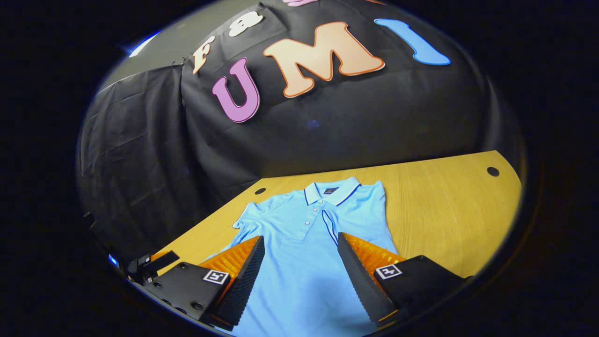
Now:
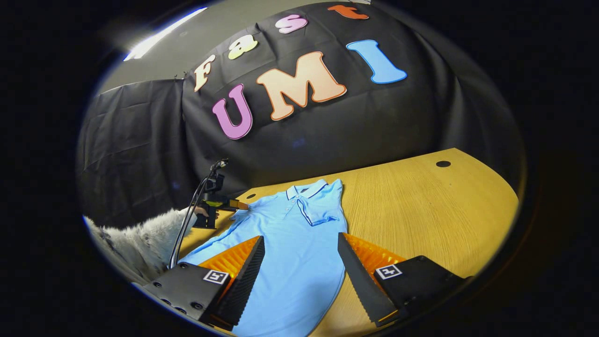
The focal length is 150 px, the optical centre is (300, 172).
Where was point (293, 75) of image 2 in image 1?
[311, 44]
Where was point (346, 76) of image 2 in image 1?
[381, 50]
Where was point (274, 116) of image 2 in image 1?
[288, 92]
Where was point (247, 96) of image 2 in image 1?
[252, 70]
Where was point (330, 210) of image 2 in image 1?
[373, 237]
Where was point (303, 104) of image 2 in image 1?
[327, 77]
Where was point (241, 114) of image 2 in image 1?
[245, 92]
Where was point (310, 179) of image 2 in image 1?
[334, 173]
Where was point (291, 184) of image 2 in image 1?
[310, 179]
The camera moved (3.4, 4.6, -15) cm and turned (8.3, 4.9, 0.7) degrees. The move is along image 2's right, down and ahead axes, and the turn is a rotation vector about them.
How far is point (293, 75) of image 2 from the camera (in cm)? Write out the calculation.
Match in image 1: (311, 44)
Lens distortion: too large to triangulate
Depth by eye ≈ 53.6 cm
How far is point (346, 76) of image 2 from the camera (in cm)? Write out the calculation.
Match in image 1: (381, 50)
Lens distortion: too large to triangulate
Depth by eye ≈ 46.6 cm
